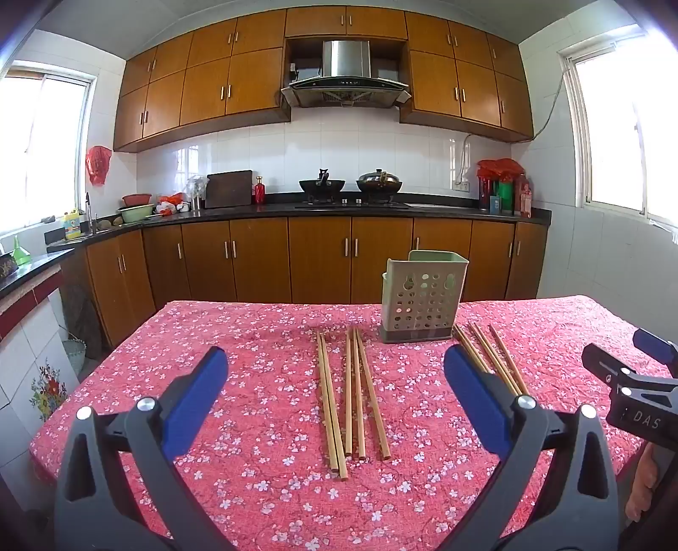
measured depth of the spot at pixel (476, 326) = 43.0 centimeters
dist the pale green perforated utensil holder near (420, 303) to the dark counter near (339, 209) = 115.6 centimeters
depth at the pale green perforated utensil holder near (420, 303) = 38.7 centimeters
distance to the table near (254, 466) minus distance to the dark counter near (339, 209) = -126.9 centimeters
